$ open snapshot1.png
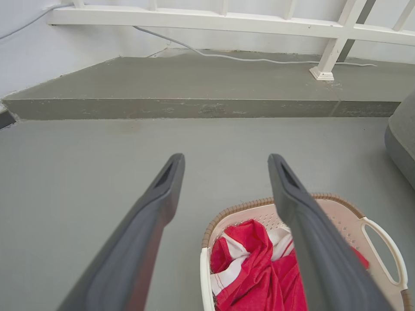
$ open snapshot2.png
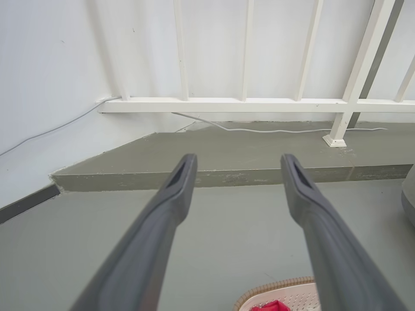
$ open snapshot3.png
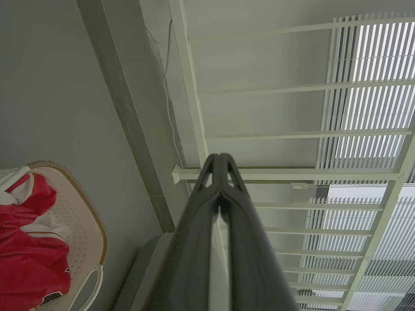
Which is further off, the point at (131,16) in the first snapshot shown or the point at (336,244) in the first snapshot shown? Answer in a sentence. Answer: The point at (131,16) in the first snapshot shown is deeper.
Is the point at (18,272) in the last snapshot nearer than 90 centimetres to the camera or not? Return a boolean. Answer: True
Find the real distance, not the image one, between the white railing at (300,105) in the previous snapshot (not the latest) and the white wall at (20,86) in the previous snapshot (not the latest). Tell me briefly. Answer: Estimated: 79.3 centimetres.
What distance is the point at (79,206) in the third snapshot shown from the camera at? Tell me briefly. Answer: 44.8 centimetres, roughly.
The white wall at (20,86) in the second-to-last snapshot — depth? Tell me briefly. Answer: I'd say 54.4 centimetres.
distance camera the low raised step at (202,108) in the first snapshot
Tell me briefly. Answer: Roughly 64.4 centimetres.
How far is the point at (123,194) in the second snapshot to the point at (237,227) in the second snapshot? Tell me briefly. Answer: 38.9 centimetres or so.
